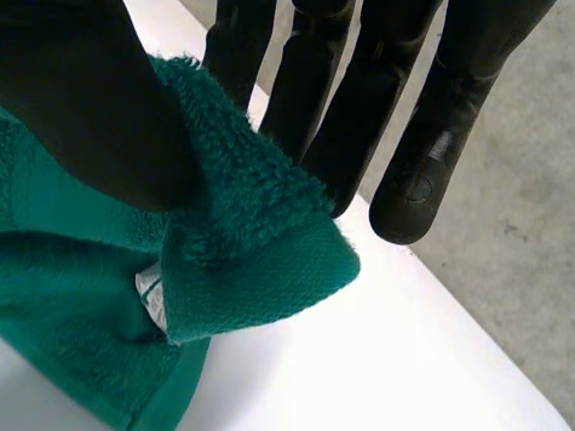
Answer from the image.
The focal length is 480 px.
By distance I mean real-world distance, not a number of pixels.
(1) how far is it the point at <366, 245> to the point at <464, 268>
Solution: 163 mm.
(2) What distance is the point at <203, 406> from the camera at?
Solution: 224 mm.
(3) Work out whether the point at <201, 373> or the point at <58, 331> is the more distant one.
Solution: The point at <201, 373>.
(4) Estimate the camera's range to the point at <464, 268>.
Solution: 610 mm.
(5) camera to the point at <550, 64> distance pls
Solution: 537 mm.
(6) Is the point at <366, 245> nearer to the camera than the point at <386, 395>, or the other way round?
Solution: The point at <386, 395>.
